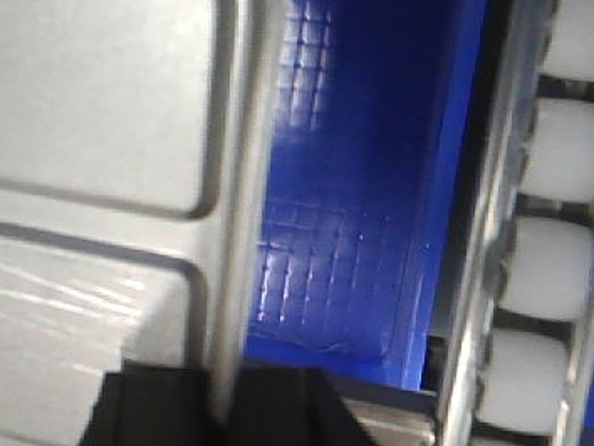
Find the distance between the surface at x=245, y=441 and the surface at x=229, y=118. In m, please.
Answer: 0.047
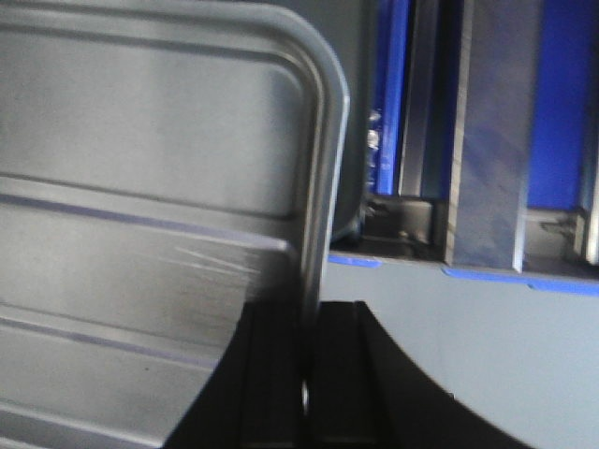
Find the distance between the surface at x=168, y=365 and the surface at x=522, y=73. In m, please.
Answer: 0.207
